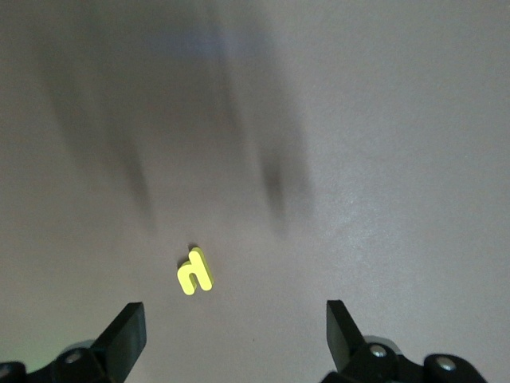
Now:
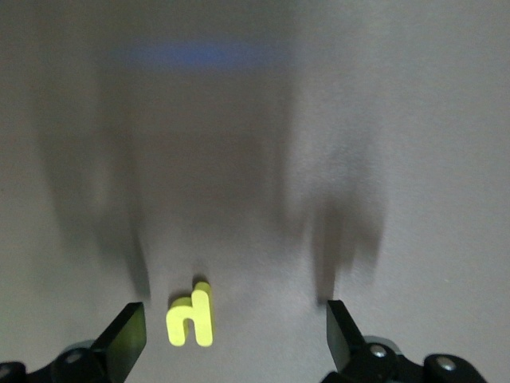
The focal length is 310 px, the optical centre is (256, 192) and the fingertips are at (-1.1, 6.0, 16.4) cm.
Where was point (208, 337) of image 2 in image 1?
[208, 284]
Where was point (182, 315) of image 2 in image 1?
[187, 271]
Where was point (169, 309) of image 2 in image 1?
[178, 269]
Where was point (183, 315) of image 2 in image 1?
[188, 271]
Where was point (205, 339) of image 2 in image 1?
[206, 285]
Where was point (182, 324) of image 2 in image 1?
[188, 278]
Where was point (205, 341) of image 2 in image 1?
[207, 286]
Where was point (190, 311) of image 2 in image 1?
[191, 267]
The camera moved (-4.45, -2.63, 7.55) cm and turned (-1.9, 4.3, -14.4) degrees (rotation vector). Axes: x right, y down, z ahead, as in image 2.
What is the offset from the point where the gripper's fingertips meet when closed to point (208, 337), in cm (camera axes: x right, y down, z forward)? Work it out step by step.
Same point in image 1: (208, 284)
Lens distortion: small
Corrected for the turn = (208, 284) rotated by (1.9, -4.3, 14.4) degrees = (164, 257)
Disparity in y = 257 - 337 = -80 px
Pixels from centre = 257 - 192 = 65 px
Depth = (focal length * move down - pixels from centre * move ahead) / disparity = (310 * (-2.63) - 65 * 7.55) / (-80) = (-815.3 - 490.75) / (-80) = -1306.05 / (-80) = 16.3 cm
Right of the camera = (x - centre x) * depth / focal length = (208 - 256) * 16.3 / 310 = -2.5 cm
Down from the camera = (y - centre y) * depth / focal length = (337 - 192) * 16.3 / 310 = 7.6 cm
From the fingertips = (right, down, depth) - fingertips = (-2.5, 7.6, 16.3) - (-1.1, 6.0, 16.4) = (-1.4, 1.6, -0.1) cm
Would the fingertips close on that exact spot? maybe
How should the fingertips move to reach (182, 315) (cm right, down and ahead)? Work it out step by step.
Same point in image 1: (187, 271)
Lens distortion: small
Corrected for the turn = (187, 271) rotated by (1.9, -4.3, 14.4) degrees = (146, 239)
Disparity in y = 239 - 315 = -76 px
Pixels from centre = 239 - 192 = 47 px
Depth = (focal length * move down - pixels from centre * move ahead) / disparity = (310 * (-2.63) - 47 * 7.55) / (-76) = (-815.3 - 354.85) / (-76) = -1170.15 / (-76) = 15.4 cm
Right of the camera = (x - centre x) * depth / focal length = (182 - 256) * 15.4 / 310 = -3.7 cm
Down from the camera = (y - centre y) * depth / focal length = (315 - 192) * 15.4 / 310 = 6.1 cm
From the fingertips = (right, down, depth) - fingertips = (-3.7, 6.1, 15.4) - (-1.1, 6.0, 16.4) = (-2.6, 0.1, -1.0) cm
Would the fingertips close on that exact spot? maybe
